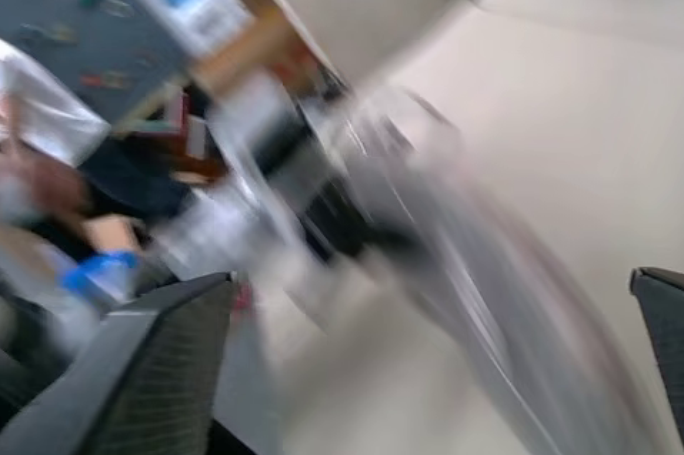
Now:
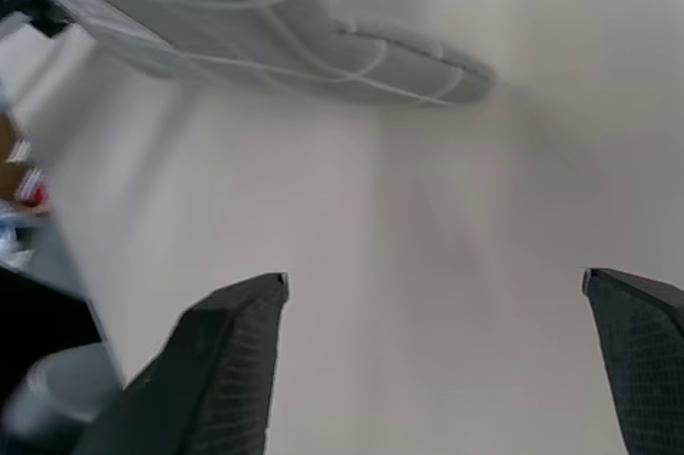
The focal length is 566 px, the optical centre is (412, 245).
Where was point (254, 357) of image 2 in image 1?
on the gripper
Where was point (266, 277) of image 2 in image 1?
on the gripper
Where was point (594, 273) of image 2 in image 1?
on the gripper
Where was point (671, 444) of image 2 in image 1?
on the gripper
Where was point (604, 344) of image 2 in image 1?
on the gripper
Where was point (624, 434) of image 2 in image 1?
on the gripper
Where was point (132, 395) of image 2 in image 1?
on the gripper
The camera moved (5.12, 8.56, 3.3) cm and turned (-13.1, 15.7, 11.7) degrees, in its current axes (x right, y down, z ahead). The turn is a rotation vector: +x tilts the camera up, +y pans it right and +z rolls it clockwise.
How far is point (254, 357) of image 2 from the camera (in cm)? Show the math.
In image 1: it moves with the camera, so can't triangulate
Depth by eye ≈ 7.9 cm
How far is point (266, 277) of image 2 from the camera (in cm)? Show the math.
In image 1: it moves with the camera, so can't triangulate
Depth by eye ≈ 9.8 cm
